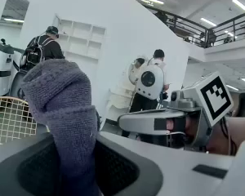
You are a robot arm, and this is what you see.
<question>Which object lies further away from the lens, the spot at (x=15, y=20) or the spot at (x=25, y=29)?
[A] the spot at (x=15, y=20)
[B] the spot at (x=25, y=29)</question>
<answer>A</answer>
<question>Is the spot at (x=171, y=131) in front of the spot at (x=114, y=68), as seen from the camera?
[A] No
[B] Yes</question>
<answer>B</answer>
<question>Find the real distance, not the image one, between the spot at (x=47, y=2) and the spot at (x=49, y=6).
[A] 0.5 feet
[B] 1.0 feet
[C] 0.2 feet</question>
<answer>A</answer>
